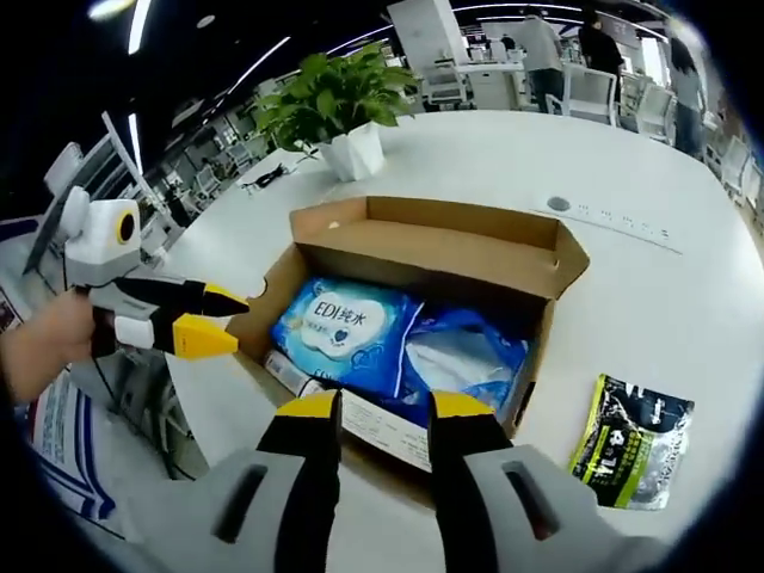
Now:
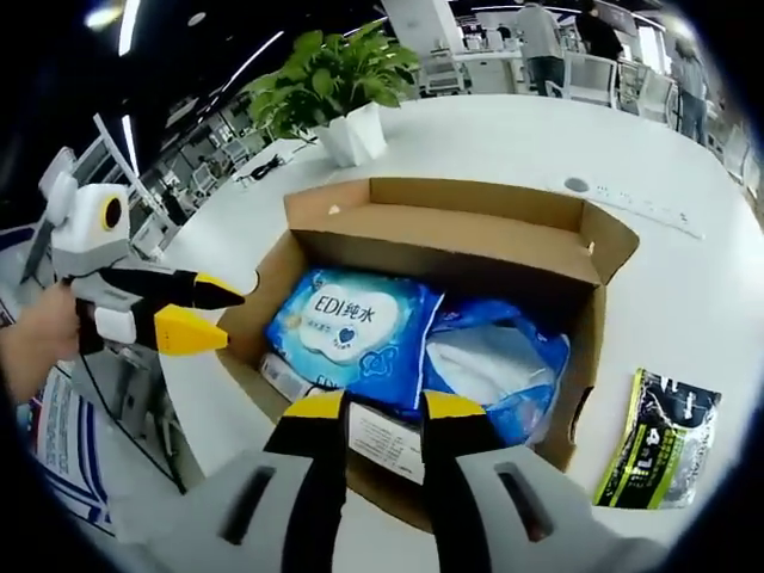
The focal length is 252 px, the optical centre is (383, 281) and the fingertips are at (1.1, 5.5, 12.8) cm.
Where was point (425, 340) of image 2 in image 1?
[405, 340]
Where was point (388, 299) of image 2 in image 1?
[377, 306]
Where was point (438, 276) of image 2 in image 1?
[419, 288]
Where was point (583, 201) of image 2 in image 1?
[557, 221]
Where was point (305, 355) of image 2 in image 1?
[304, 352]
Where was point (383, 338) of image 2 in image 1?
[371, 339]
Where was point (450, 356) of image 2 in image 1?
[425, 355]
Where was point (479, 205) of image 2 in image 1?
[463, 224]
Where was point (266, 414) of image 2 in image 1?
[270, 401]
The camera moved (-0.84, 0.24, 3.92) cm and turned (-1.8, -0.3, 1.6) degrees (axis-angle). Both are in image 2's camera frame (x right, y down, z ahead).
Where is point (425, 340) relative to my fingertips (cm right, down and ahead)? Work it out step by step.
Match in image 1: (405, 340)
Lens distortion: small
With the camera's turn undone = (405, 340) rotated by (1.8, 0.3, -1.6) degrees = (408, 331)
Parallax in x = 408 - 425 = -17 px
Pixels from centre = 408 - 383 = 25 px
Depth = (focal length * move right - pixels from centre * move ahead) / parallax = (252 * (-0.84) - 25 * 3.92) / (-17) = (-211.68 - 98) / (-17) = -309.68 / (-17) = 18.2 cm
Right of the camera ~ 3.1 cm
Down from the camera ~ 4.4 cm
Offset = (right, down, depth) - fingertips = (3.1, 4.4, 18.2) - (1.1, 5.5, 12.8) = (2.0, -1.1, 5.4) cm
Would the fingertips close on that exact spot? no
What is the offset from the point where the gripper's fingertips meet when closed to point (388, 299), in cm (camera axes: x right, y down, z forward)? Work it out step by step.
Match in image 1: (377, 306)
Lens distortion: small
With the camera's turn undone = (377, 306) rotated by (1.8, 0.3, -1.6) degrees = (379, 298)
Parallax in x = 379 - 388 = -9 px, too small to triangulate
Depth by eye ~ 21.8 cm
Right of the camera = (x - centre x) * depth / focal length = (388 - 383) * 21.8 / 252 = 0.4 cm
Down from the camera = (y - centre y) * depth / focal length = (299 - 281) * 21.8 / 252 = 1.6 cm
Offset = (right, down, depth) - fingertips = (0.4, 1.6, 21.8) - (1.1, 5.5, 12.8) = (-0.7, -3.9, 9.0) cm
Would the fingertips close on that exact spot? no
